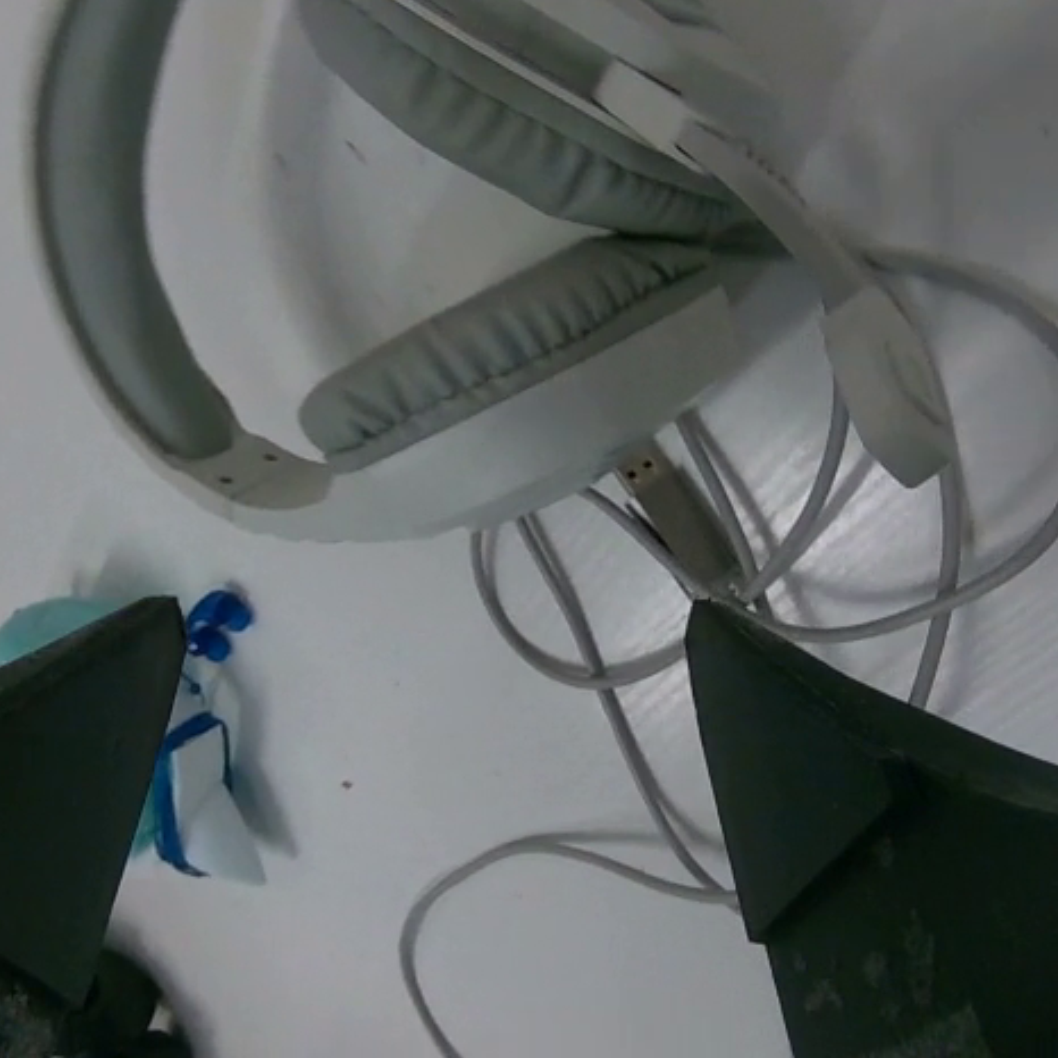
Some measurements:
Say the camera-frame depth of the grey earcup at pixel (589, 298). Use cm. 19.2 centimetres
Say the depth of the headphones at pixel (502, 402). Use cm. 19.3 centimetres
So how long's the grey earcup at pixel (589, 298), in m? 0.101 metres
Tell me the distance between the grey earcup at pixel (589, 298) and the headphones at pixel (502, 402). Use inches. 1.1 inches
